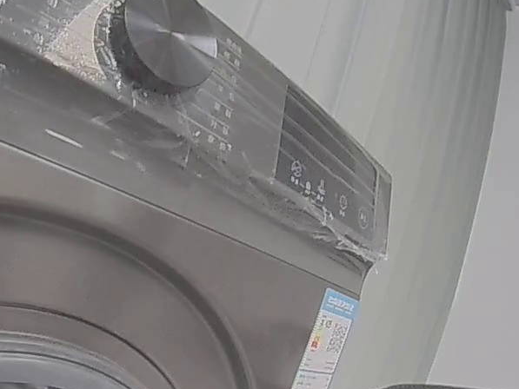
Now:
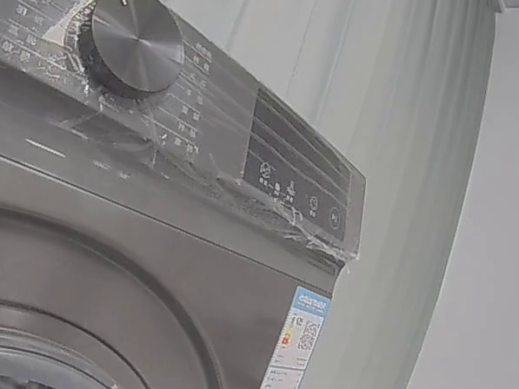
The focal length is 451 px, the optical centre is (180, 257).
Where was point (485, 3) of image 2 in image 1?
[495, 1]
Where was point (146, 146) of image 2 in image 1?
[179, 143]
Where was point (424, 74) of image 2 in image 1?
[437, 74]
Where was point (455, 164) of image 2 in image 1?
[469, 164]
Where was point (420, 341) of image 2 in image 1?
[436, 343]
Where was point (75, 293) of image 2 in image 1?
[105, 297]
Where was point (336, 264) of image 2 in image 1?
[364, 265]
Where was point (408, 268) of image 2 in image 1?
[423, 270]
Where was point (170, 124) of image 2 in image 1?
[203, 121]
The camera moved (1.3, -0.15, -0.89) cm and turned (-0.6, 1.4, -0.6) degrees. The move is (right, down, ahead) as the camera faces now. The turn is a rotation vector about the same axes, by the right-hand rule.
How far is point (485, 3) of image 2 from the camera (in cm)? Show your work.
In image 1: (495, 1)
Lens distortion: too large to triangulate
Depth by eye ≈ 223.4 cm
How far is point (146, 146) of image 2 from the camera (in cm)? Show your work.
In image 1: (179, 143)
Lens distortion: small
Corrected for the turn = (179, 143) rotated by (0.6, -1.4, 0.6) degrees = (169, 138)
Disparity in x = 169 - 146 = 23 px
Pixels from centre = 169 - 180 = -11 px
Depth = (focal length × move right - pixels from centre × move ahead) / disparity = (451 × 1.3 - (-11) × (-0.89)) / 23 = (586.3 - 9.79) / 23 = 576.51 / 23 = 25.1 cm
